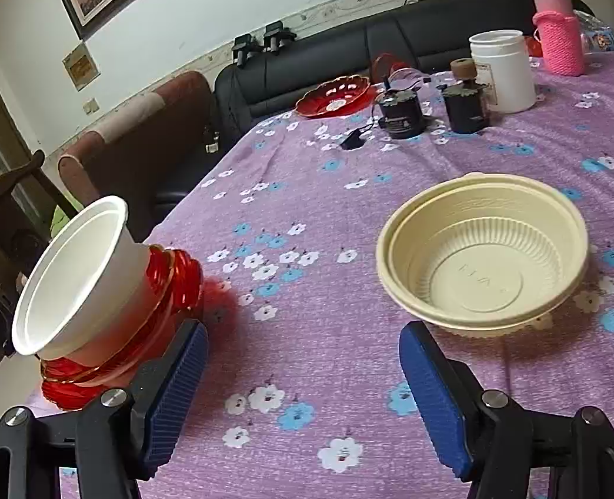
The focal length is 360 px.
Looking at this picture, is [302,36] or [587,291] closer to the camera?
[587,291]

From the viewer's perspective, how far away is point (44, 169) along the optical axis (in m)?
2.726

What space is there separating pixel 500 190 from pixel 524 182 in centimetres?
2.3

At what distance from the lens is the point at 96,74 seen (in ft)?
6.598

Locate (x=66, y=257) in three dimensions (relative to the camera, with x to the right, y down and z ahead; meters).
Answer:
(-0.230, 0.010, 0.291)

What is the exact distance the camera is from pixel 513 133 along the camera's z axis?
0.366 m

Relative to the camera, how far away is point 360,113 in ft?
2.017

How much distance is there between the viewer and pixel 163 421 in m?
0.077

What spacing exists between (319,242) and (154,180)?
54.28 inches

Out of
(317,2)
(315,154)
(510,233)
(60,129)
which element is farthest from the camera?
(60,129)

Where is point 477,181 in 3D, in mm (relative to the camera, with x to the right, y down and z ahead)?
(138, -53, 265)

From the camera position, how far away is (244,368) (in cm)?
27.1

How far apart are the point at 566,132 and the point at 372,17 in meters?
1.375

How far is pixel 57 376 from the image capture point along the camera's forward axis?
22.8 cm

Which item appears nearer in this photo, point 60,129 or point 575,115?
point 575,115

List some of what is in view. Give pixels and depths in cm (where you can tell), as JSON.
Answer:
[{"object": "cream ribbed bowl", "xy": [484, 253], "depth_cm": 26.3}, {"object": "red dish", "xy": [334, 97]}, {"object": "purple flowered cloth", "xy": [337, 412], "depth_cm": 21.2}, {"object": "white canister", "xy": [501, 71], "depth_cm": 38.8}, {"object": "white bowl", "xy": [78, 277], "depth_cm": 29.5}, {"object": "pink bottle", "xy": [557, 24], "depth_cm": 38.8}]

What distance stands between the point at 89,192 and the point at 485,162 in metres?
1.396

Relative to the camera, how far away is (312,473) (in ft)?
0.604
